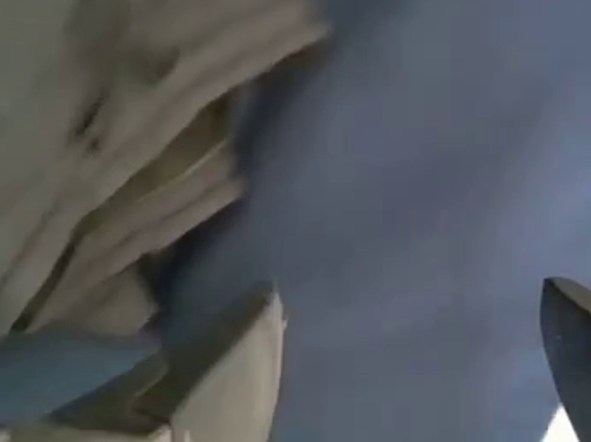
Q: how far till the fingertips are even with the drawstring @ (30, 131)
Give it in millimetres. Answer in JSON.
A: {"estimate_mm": 107}
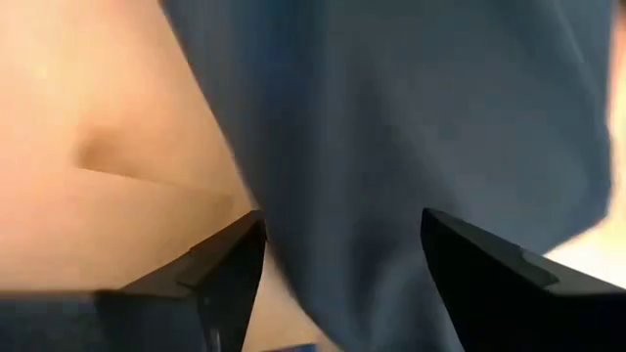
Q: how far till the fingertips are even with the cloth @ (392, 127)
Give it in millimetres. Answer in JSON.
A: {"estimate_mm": 39}
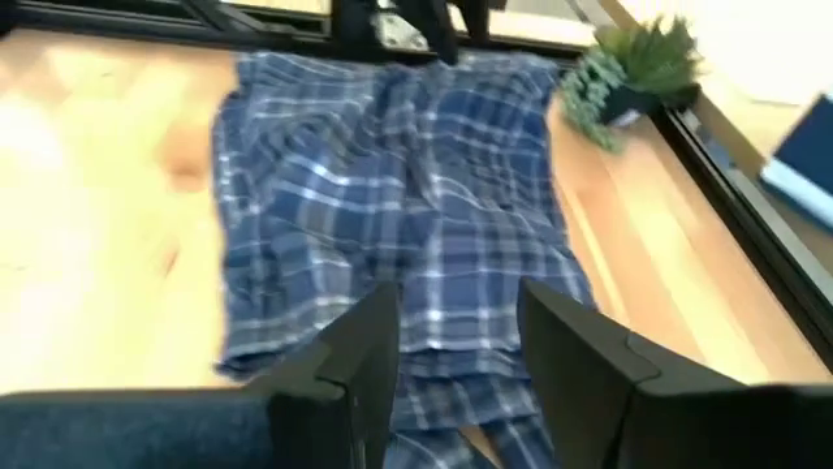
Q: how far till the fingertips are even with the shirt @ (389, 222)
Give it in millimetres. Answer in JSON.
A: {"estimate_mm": 166}
